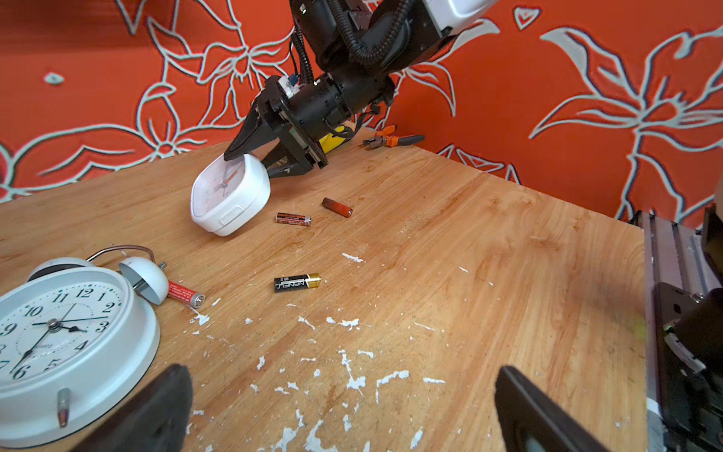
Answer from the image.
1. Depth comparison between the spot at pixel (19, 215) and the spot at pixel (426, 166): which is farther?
The spot at pixel (426, 166).
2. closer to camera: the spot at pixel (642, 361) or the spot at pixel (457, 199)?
The spot at pixel (642, 361).
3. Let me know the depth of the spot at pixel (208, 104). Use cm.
Roughly 58.8 centimetres.
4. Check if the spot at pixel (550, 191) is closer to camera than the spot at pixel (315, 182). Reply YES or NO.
NO.
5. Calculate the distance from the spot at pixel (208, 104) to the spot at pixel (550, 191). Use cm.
Roughly 72.6 centimetres.
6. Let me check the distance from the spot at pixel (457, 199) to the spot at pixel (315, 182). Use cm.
Roughly 24.6 centimetres.
